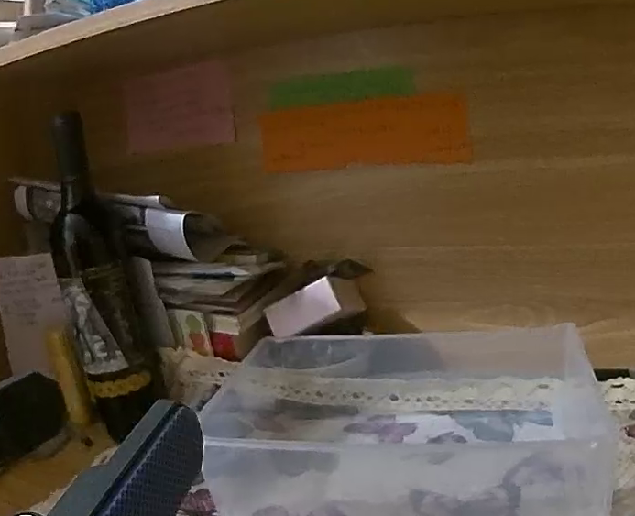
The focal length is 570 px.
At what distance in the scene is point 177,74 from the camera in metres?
0.57

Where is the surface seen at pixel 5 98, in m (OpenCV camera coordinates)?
(-0.340, -0.162, 0.521)

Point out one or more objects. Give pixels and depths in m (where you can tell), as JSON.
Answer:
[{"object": "clear plastic box", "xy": [416, 441]}, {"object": "dark wine bottle", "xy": [96, 304], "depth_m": 0.446}]

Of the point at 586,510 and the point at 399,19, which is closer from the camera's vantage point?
the point at 586,510

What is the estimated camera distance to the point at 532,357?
1.381 feet

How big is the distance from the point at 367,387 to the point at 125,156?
0.38 meters

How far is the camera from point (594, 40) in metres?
0.41

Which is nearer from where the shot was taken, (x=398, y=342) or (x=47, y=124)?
(x=398, y=342)

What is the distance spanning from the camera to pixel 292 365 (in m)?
0.48

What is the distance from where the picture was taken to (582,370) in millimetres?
337

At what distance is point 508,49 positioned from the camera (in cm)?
44.1

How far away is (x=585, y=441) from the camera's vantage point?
0.26 metres

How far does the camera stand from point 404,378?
461 millimetres

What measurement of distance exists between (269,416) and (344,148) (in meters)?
0.25

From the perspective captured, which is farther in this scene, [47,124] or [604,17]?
[47,124]

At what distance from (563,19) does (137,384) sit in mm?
479

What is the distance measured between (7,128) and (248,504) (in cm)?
44.8

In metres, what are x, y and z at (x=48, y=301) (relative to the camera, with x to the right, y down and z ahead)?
(-0.275, 0.044, 0.526)
